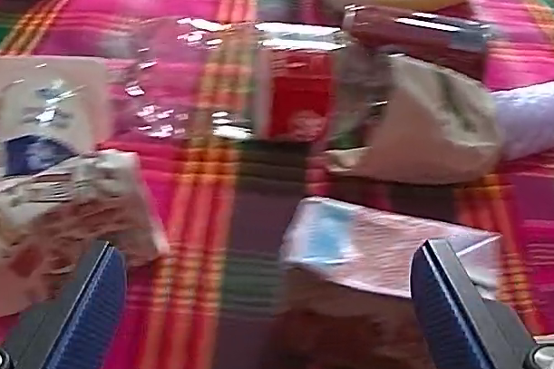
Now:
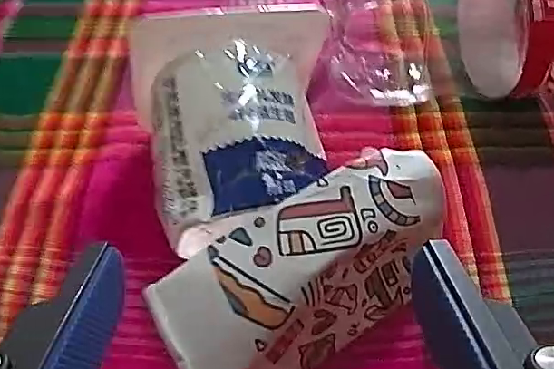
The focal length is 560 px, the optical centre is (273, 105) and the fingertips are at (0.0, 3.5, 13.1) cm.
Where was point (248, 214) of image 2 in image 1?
[17, 178]
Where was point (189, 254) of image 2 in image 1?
out of view
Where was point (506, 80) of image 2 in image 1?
[262, 125]
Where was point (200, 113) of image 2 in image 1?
[9, 118]
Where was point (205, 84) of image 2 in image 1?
[17, 101]
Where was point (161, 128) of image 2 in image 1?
out of view
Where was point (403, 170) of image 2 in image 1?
[113, 163]
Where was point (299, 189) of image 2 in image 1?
[51, 167]
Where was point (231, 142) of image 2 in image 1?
[19, 136]
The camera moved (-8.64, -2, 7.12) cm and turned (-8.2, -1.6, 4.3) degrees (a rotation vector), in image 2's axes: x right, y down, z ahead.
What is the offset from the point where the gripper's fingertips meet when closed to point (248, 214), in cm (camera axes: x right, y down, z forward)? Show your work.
In image 1: (17, 178)
Lens distortion: too large to triangulate
Depth ≈ 13.6 cm
Right of the camera = (x - centre x) * depth / focal length = (248 - 273) * 13.6 / 560 = -0.6 cm
Down from the camera = (y - centre y) * depth / focal length = (214 - 105) * 13.6 / 560 = 2.6 cm
From the fingertips = (right, down, depth) - fingertips = (-0.6, 2.6, 13.6) - (0.0, 3.5, 13.1) = (-0.6, -0.9, 0.5) cm
Between the fingers? maybe
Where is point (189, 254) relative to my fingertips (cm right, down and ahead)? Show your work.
In image 1: out of view, so can't triangulate
Depth ≈ 14.3 cm
Right of the camera = (x - centre x) * depth / focal length = (189 - 273) * 14.3 / 560 = -2.1 cm
Down from the camera = (y - centre y) * depth / focal length = (254 - 105) * 14.3 / 560 = 3.8 cm
From the fingertips = (right, down, depth) - fingertips = (-2.1, 3.8, 14.3) - (0.0, 3.5, 13.1) = (-2.1, 0.3, 1.2) cm
Between the fingers? maybe
